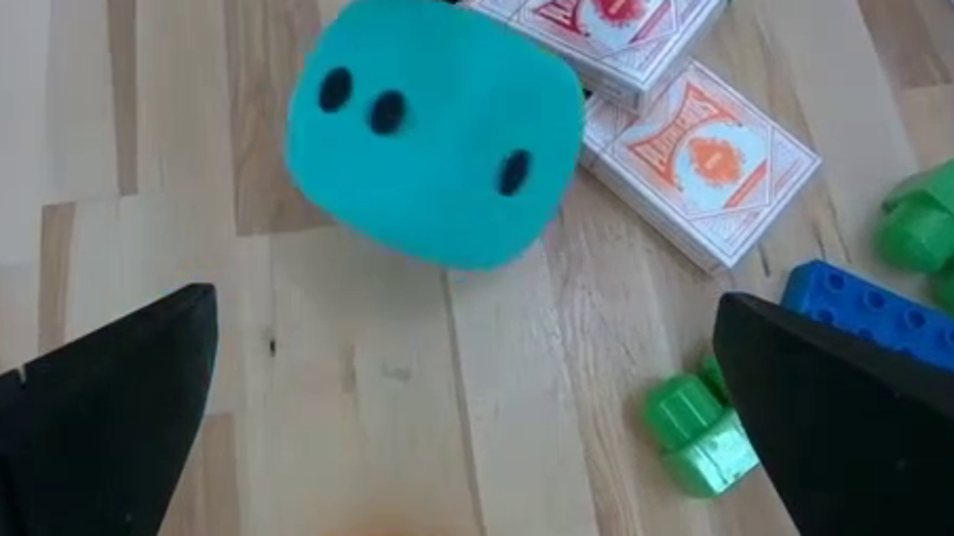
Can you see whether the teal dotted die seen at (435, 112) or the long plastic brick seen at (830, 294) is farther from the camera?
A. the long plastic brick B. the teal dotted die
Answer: A
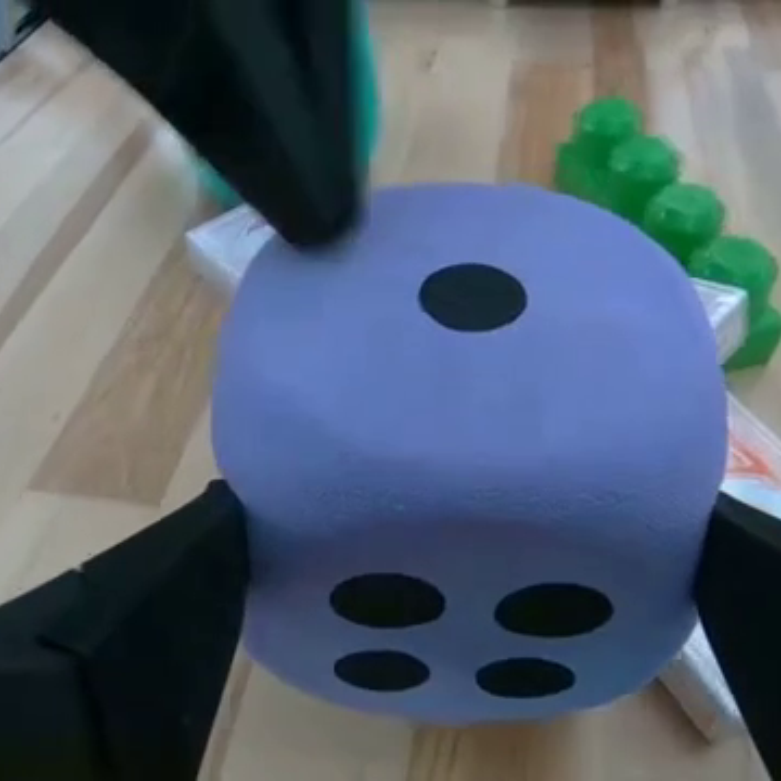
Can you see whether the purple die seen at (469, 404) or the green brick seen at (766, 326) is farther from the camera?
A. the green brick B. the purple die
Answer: A
